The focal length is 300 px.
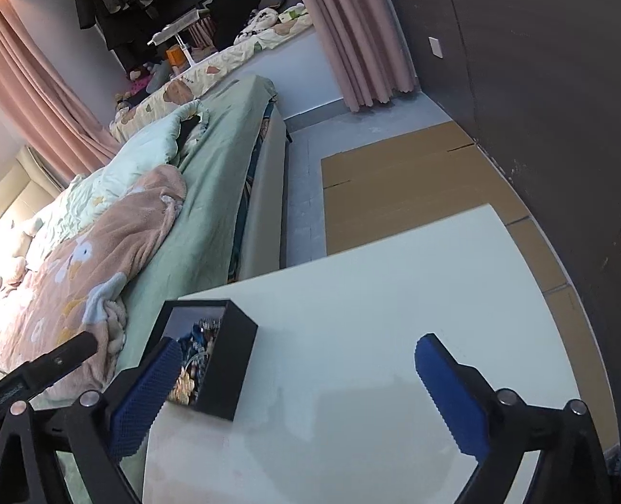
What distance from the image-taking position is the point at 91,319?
0.385 m

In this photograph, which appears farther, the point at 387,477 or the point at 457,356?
the point at 457,356

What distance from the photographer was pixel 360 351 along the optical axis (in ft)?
0.860

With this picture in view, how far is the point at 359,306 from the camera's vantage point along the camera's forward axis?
29.3cm

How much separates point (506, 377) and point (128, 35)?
2.481m

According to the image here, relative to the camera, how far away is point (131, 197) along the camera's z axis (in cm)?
58.9

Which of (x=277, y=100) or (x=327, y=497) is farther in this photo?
(x=277, y=100)

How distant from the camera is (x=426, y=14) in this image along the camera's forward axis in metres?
0.839

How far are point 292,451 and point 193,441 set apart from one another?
0.118 m

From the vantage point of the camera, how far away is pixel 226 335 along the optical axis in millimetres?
272

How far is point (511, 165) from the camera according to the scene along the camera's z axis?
30.66 inches

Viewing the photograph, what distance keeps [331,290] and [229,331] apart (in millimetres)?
117

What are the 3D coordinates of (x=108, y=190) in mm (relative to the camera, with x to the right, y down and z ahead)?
(-677, -208, 804)

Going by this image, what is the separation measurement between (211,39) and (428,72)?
163.2 cm

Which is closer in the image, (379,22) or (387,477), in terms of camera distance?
(387,477)

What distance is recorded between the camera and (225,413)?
9.83 inches

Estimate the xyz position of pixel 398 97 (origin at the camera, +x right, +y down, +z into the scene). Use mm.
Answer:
(537, -920, 1536)

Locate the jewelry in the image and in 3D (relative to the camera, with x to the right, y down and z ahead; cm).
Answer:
(197,364), at (-12.2, 12.3, 28.6)
